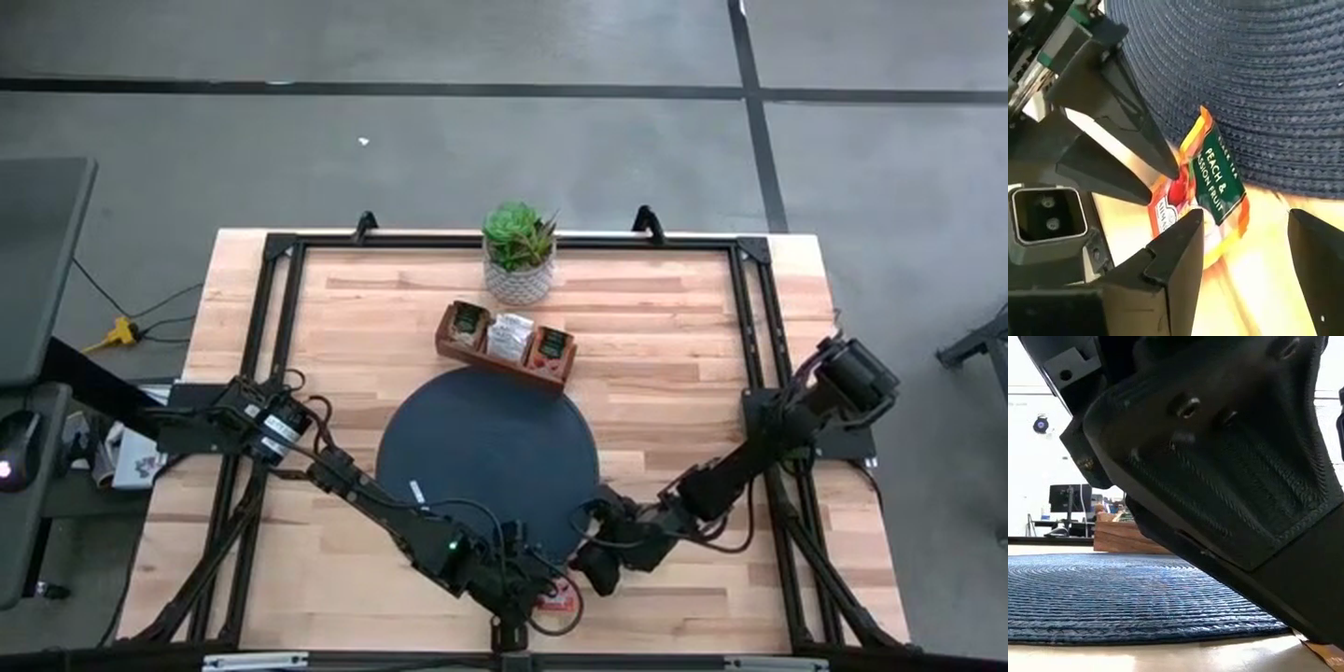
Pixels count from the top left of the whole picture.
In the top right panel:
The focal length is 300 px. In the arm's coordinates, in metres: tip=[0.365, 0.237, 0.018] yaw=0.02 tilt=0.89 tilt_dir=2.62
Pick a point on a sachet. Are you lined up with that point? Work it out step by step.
Sachet: pixel (1200, 188)
Where the gripper would land if lowered straight down: (1282, 216)
Error right in the picture ≈ -0.041 m
Error up in the picture ≈ 0.012 m
Picture right, in the arm's axes = (cos(yaw), sin(yaw)) = (cos(0.02), sin(0.02)) = (1.000, 0.020)
Picture up, in the arm's axes = (-sin(yaw), cos(yaw)) = (-0.020, 1.000)
Move = error right × picture right + error up × picture up = -0.041 × (1.000, 0.020) + 0.012 × (-0.020, 1.000) = (-0.041, 0.011) m
New position = tip + move = (0.365, 0.237) + (-0.041, 0.011) = (0.324, 0.248) m
Distance to move = √((-0.041)² + 0.011²) = 0.042 m
Lined up (within 0.02 m)? 0.042 ≥ 0.02, so no
